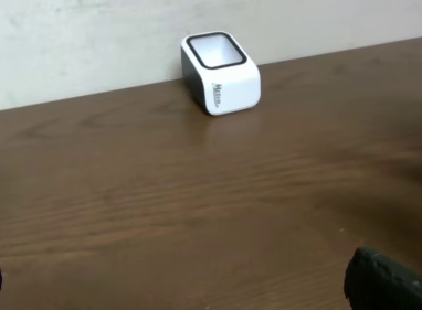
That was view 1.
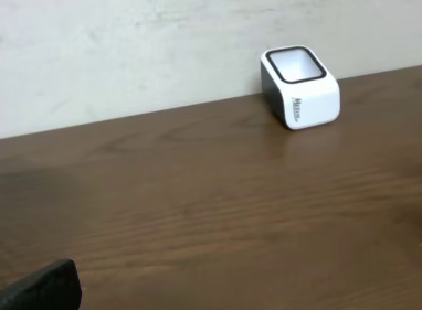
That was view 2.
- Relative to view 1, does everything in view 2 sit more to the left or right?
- Right
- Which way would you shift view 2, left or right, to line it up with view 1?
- Left
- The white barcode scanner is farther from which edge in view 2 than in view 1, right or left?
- Left
